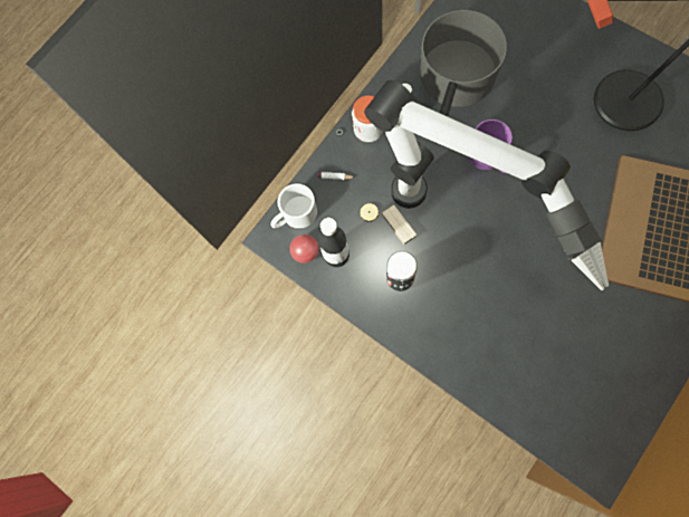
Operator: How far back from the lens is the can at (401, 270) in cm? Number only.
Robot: 124
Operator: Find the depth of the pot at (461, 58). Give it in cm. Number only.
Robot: 150
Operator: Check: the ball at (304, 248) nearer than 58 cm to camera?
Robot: No.
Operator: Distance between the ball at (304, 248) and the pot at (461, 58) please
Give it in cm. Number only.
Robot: 66
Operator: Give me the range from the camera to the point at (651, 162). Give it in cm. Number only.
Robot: 138
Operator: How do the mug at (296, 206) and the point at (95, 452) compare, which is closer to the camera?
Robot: mug at (296, 206)
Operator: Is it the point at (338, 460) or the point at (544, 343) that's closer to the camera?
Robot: point at (544, 343)
